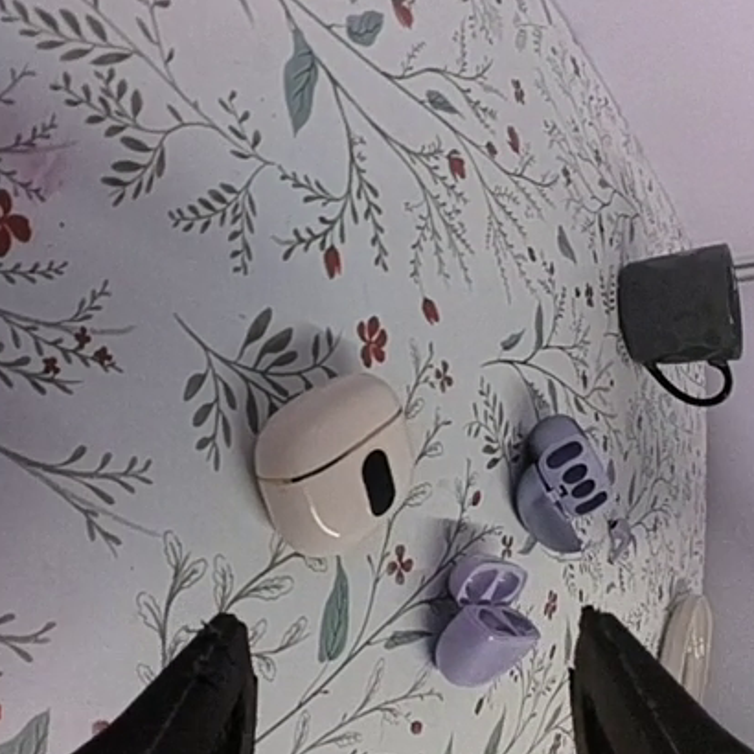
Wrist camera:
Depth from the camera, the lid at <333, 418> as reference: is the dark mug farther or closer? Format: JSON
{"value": "farther"}
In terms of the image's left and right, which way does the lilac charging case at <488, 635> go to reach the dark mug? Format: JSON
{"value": "right"}
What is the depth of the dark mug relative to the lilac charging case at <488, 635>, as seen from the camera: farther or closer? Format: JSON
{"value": "farther"}
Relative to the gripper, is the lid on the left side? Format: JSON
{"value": true}
